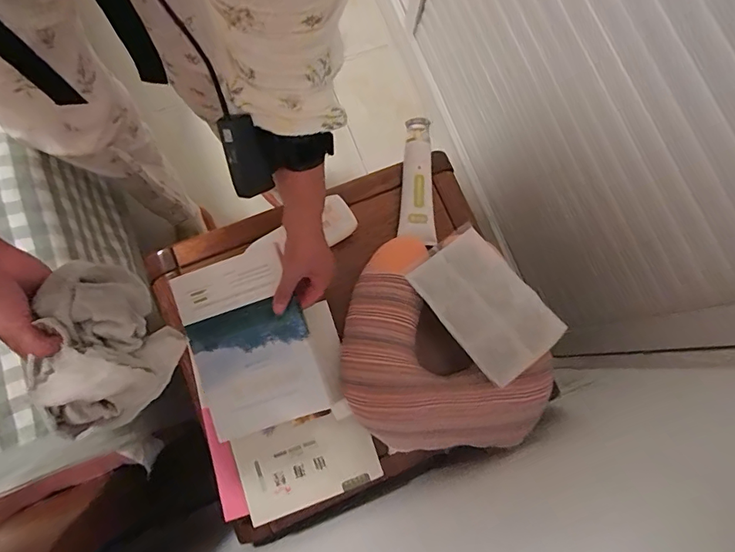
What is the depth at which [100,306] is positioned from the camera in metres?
0.400

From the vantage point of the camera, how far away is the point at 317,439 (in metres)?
0.576

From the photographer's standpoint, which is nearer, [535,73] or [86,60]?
[86,60]

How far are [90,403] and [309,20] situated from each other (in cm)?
37.4

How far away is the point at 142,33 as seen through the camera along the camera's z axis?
1.583 feet

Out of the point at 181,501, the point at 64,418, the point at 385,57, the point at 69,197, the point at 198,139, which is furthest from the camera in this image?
the point at 385,57

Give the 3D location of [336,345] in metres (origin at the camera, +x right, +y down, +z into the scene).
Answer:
(-0.041, 0.091, 0.589)

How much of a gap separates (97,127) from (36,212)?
5.80 inches

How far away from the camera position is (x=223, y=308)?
547 millimetres

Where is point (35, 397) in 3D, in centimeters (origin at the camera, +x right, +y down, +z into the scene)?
(-28.1, 10.3, 38.3)

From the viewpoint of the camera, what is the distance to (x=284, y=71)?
359 millimetres

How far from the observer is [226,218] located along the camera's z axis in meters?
1.153

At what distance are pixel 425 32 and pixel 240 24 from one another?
842 millimetres

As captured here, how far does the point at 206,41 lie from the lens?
0.597 m

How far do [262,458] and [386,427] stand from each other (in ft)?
0.524

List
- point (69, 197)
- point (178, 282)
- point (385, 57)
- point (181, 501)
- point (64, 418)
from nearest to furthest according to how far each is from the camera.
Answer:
point (64, 418)
point (178, 282)
point (181, 501)
point (69, 197)
point (385, 57)

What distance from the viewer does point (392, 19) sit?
1232 mm

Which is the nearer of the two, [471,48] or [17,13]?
[17,13]

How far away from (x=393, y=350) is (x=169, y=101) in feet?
2.884

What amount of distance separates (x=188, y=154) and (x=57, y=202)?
482 millimetres

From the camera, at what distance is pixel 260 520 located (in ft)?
1.785

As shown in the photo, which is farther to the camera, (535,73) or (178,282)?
(535,73)

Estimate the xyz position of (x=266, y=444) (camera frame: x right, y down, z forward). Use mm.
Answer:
(-128, 213, 572)
